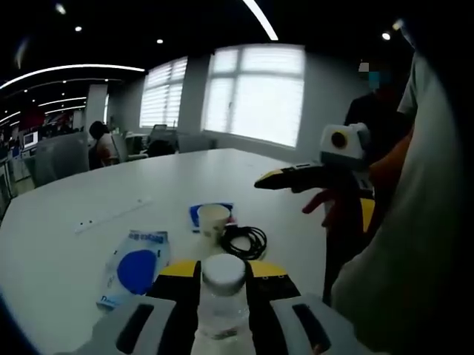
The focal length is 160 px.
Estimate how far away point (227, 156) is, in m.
1.256
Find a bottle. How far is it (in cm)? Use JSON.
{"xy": [223, 302], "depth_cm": 21.3}
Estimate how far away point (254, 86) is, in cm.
213.7
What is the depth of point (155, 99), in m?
3.380
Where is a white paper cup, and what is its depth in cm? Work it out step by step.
Position in the image: (212, 214)
Edges: (204, 236), (217, 204)
Size in the image = √((217 - 204)² + (236 - 204)²) = 35 px
Actual size ≈ 8.3 cm
Depth = focal length · actual size / size in the image = 160 · 8.3 / 35 = 37.9 cm
